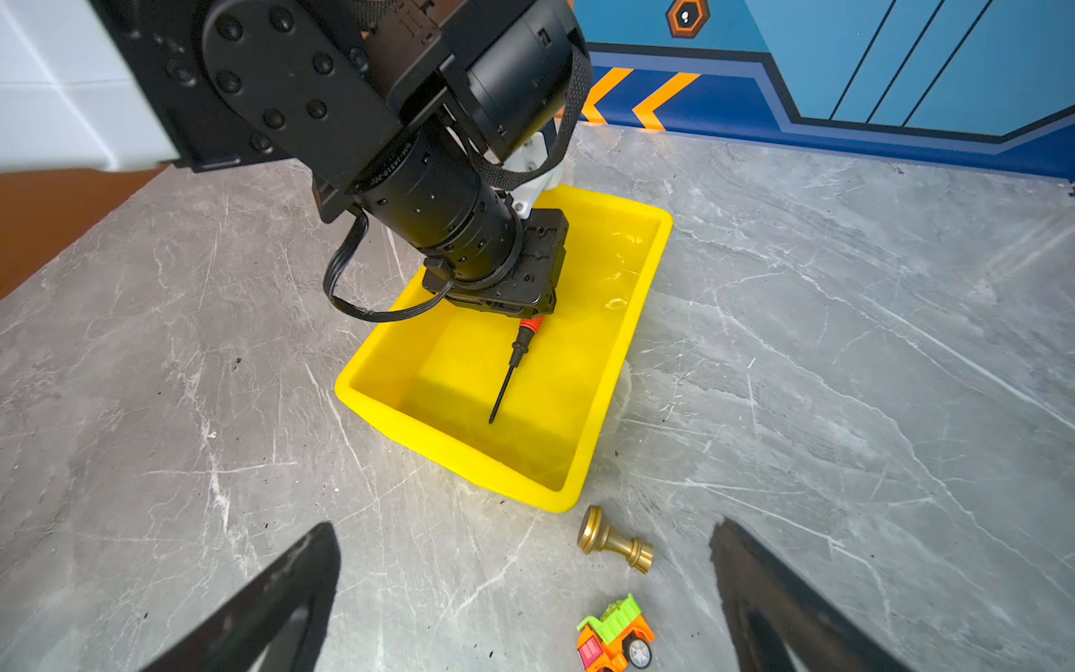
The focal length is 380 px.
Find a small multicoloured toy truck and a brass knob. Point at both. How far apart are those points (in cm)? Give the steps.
Small multicoloured toy truck: at (617, 638), depth ≈ 21.0 cm
Brass knob: at (599, 537), depth ≈ 23.6 cm
Offset across the image ≈ 3.9 cm
Depth offset = 23.6 - 21.0 = 2.6 cm
Straight-line distance = √(offset across the image² + depth offset²) = √(3.9² + 2.6²) = 4.7 cm
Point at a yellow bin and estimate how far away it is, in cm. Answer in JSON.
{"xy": [420, 381], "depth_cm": 33.7}
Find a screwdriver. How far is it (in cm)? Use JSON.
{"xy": [524, 344], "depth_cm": 33.2}
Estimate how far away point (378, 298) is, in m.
0.391
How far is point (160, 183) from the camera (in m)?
0.549
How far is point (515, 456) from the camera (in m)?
0.294
